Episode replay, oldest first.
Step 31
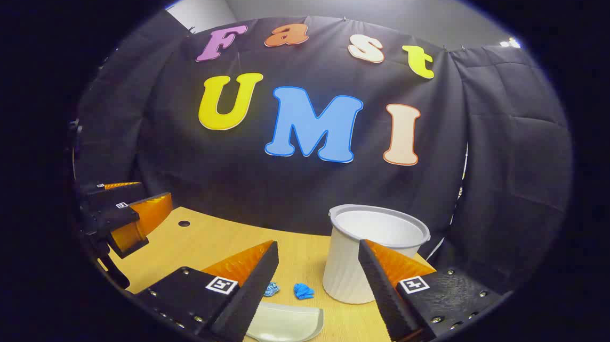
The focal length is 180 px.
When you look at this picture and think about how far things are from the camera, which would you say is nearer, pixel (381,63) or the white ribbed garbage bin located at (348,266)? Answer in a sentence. The closer one is the white ribbed garbage bin located at (348,266).
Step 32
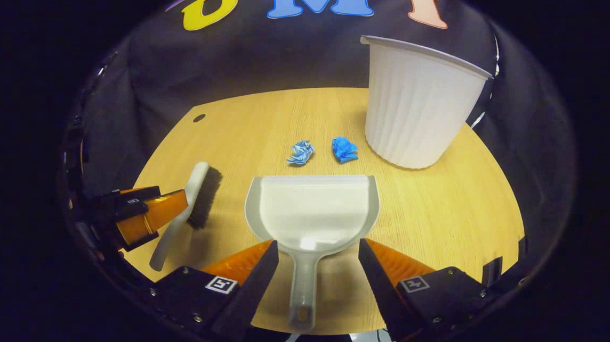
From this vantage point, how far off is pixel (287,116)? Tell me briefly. About 17.9 in from the camera.
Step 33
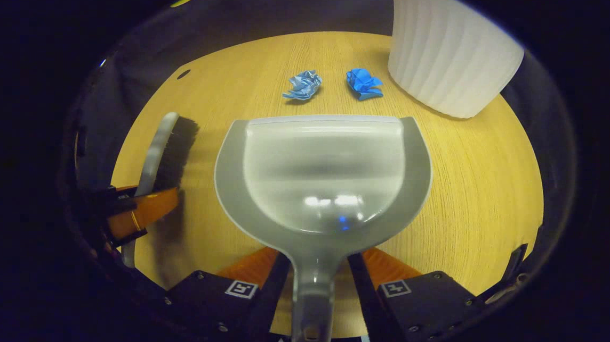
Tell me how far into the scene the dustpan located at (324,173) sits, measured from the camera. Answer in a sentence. The depth is 6.6 in.
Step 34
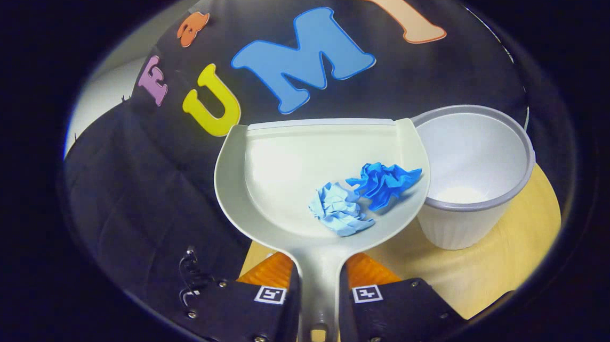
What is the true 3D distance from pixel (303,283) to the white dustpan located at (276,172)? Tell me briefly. Somewhere around 4.8 in.
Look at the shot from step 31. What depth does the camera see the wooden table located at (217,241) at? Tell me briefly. Estimated at 19.3 in.
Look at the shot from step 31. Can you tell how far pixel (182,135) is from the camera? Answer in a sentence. Its depth is about 25.0 in.
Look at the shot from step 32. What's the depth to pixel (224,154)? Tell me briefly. Close to 14.8 in.
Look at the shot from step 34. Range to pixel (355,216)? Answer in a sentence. I'd say 5.6 in.
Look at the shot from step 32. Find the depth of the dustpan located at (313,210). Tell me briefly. Looks like 10.3 in.
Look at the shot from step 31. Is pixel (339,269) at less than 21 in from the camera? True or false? True.
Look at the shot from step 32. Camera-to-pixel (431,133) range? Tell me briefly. Depth: 8.0 in.
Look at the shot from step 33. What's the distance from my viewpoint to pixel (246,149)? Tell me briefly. 7.3 in, roughly.
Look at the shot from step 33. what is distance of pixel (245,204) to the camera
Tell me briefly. 6.0 in, roughly.
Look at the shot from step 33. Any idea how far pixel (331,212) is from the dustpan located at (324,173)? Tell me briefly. Close to 1.7 in.
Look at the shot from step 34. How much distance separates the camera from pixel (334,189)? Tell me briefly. 6.1 in from the camera.
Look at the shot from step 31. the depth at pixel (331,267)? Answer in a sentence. It's about 12.4 in away.
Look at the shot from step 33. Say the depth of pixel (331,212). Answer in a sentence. The camera is 6.0 in from pixel (331,212).
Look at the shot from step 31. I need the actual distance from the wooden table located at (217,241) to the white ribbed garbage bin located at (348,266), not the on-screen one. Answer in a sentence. I get 17.8 in.
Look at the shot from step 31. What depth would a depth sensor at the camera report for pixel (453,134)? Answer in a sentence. Its depth is about 22.5 in.
